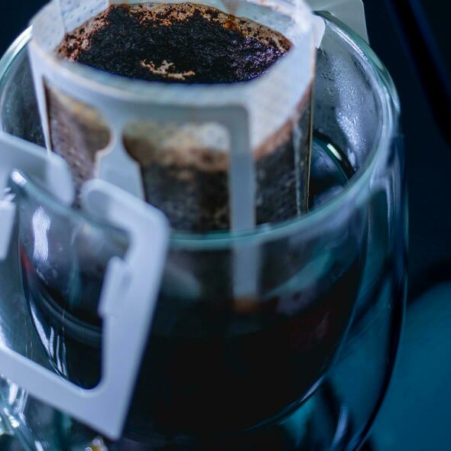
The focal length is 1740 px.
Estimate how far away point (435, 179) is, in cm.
48.1
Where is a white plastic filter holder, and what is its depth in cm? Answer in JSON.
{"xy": [113, 295], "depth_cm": 32.6}
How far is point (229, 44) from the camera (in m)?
0.367
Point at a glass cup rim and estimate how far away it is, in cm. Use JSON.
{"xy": [258, 230], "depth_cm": 33.6}
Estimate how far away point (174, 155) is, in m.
0.333
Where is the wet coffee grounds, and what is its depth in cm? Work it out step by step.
Position in the image: (174, 43)
Endpoints: (64, 39), (288, 48)
Size in the image = √((288 - 64)² + (48 - 39)²) = 224 px
Real size ≈ 4.7 cm
Depth = focal length × real size / size in the image = 1740 × 4.7 / 224 = 36.5 cm
